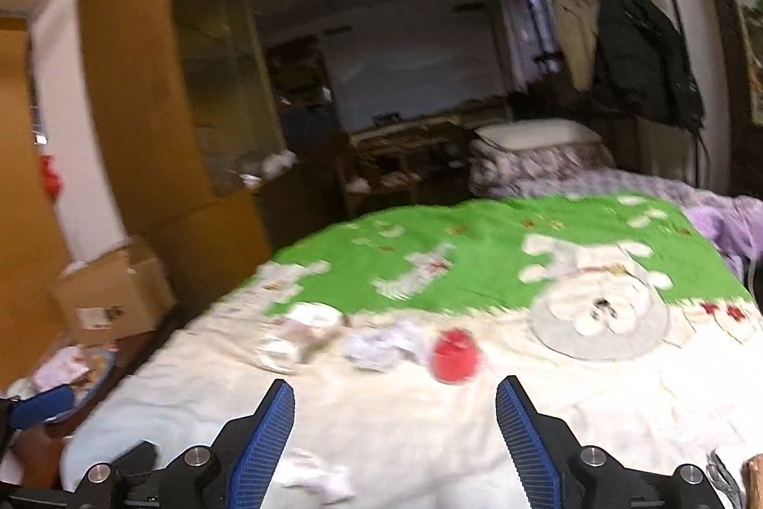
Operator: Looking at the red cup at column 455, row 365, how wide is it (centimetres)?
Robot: Somewhere near 4.7 centimetres.
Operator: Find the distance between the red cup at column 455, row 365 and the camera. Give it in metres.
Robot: 0.330 metres.
